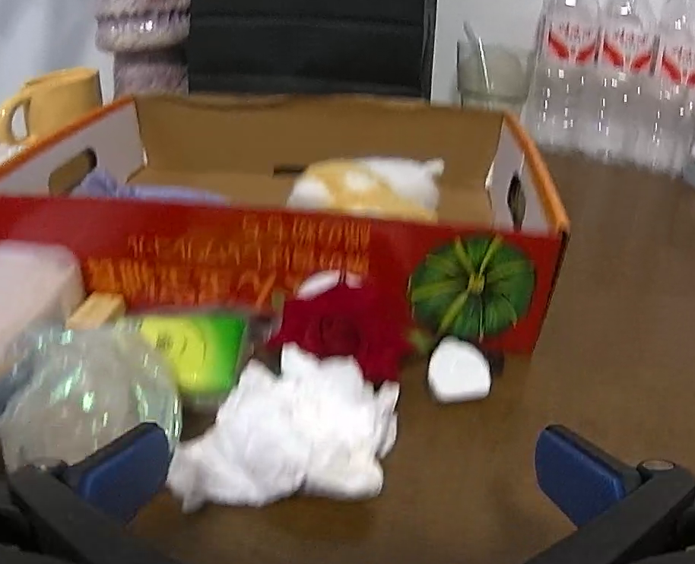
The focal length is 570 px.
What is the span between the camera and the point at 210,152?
0.479 metres

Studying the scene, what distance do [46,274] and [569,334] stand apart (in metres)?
0.280

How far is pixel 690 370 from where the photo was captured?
0.878ft

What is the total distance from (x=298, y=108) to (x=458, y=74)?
0.703 ft

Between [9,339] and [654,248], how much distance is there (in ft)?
1.409

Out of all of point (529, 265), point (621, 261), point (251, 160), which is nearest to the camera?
point (529, 265)

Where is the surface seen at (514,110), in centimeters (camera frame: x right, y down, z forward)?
(17.6, -18.2, 56.3)

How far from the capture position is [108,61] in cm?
71.8

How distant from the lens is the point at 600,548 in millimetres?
63

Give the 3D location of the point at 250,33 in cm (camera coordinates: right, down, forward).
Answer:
(-10.0, -25.7, 53.8)

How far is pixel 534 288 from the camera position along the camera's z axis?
0.821ft

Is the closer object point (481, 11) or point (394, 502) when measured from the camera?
point (394, 502)

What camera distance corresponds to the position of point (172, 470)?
192 mm

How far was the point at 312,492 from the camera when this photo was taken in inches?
7.96

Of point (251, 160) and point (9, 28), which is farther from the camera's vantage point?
point (9, 28)

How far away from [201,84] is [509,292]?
1.494 feet

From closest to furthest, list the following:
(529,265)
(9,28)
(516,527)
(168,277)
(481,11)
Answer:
(516,527), (529,265), (168,277), (481,11), (9,28)

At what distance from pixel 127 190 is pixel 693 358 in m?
0.369

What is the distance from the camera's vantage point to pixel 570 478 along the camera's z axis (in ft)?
0.373

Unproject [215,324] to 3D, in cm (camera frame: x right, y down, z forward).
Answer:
(-6.1, 1.9, 25.7)

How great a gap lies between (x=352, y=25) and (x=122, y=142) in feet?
0.798

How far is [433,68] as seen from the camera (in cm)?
61.6

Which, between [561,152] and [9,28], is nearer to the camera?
[561,152]
